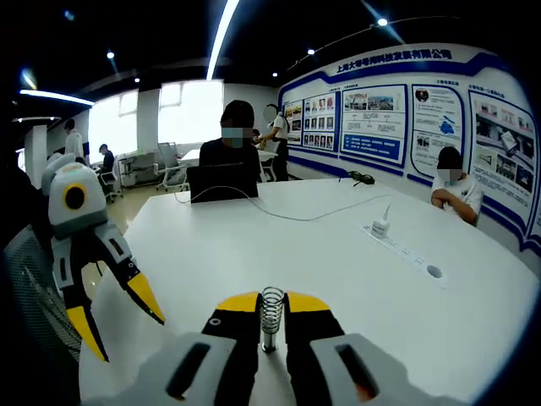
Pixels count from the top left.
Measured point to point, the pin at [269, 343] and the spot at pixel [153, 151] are 483.5 centimeters apart.
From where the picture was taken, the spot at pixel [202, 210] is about 48.8 centimeters away.
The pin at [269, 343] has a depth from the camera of 13.6 centimeters.
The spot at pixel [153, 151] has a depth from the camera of 358.3 centimeters.
